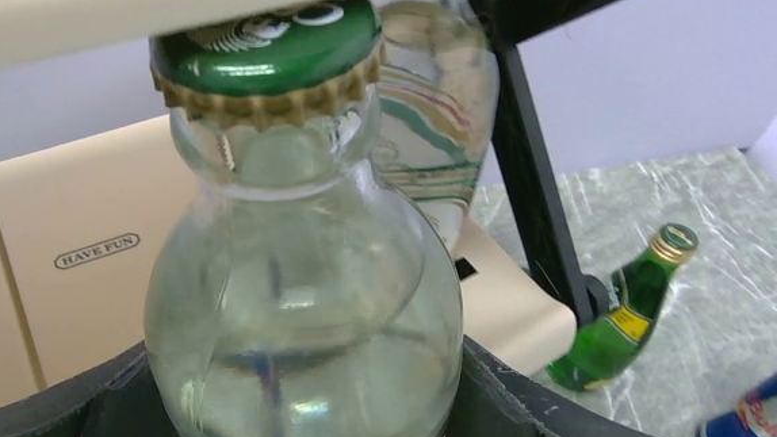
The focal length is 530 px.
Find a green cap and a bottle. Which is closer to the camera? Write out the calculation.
Green cap: at (287, 65), depth ≈ 6.2 cm
Bottle: at (303, 306), depth ≈ 8.7 cm
Depths: 6.2 < 8.7
Closer: green cap
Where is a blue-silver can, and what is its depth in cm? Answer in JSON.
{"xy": [747, 428], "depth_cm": 40.7}
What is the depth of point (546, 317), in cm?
25.7
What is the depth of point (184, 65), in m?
0.06
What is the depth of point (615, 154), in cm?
68.7
